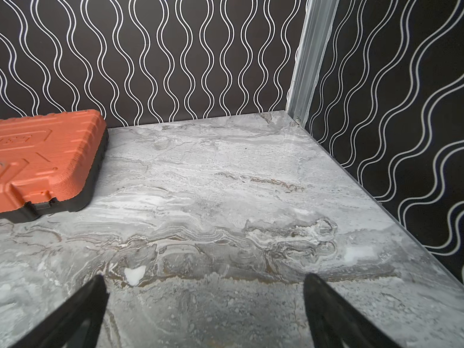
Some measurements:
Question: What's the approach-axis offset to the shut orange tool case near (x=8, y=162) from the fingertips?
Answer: Approx. 15.6 cm

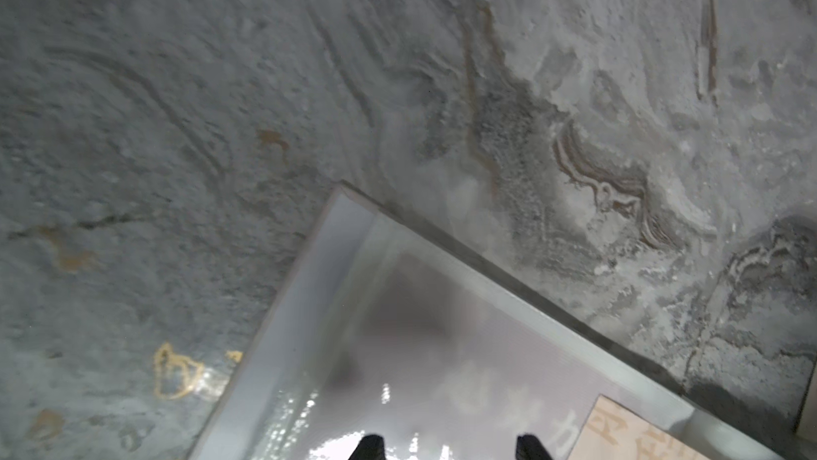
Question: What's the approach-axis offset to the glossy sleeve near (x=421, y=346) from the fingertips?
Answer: Approx. 3.3 cm

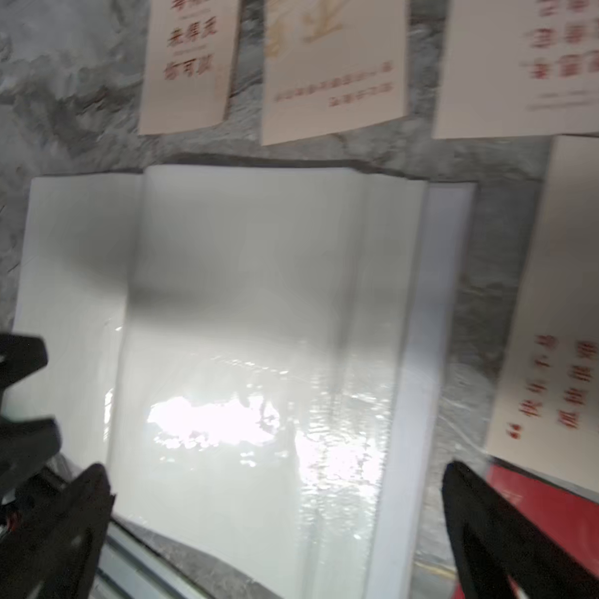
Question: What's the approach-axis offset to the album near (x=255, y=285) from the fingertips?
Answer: Approx. 12.9 cm

